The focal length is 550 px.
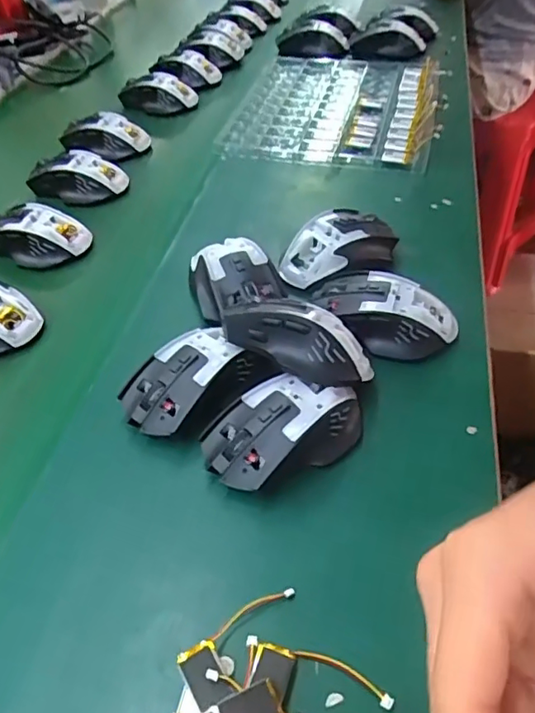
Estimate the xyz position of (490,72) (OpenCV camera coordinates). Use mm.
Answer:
(508, -650, 1268)

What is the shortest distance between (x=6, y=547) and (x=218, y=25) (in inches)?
35.89

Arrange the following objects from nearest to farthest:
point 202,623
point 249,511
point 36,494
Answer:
point 202,623, point 249,511, point 36,494

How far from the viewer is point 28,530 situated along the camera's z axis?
0.362m

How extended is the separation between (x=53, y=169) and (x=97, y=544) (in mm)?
446

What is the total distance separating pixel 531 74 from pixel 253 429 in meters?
1.372

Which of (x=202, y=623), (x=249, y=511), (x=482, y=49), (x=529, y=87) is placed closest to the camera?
(x=202, y=623)

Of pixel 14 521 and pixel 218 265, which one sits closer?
pixel 14 521

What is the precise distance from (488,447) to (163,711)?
253 millimetres

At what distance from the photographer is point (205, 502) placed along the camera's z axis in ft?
1.166

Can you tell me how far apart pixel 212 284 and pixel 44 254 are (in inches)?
7.81

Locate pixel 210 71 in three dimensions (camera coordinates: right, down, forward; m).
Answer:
(-0.088, -0.442, 0.861)

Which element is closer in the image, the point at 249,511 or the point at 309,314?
the point at 249,511

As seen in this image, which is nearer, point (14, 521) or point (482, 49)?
point (14, 521)

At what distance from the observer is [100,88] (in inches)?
39.73

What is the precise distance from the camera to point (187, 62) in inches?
33.16

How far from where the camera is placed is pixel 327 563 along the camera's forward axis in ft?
1.058

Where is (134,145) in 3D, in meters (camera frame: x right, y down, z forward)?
(-0.169, -0.269, 0.708)

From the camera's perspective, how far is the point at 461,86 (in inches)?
30.87

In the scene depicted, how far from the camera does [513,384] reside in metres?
0.948

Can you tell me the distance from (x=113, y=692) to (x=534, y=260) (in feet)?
6.090

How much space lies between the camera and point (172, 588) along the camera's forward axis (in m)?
0.320

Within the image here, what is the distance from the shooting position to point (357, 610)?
306 millimetres
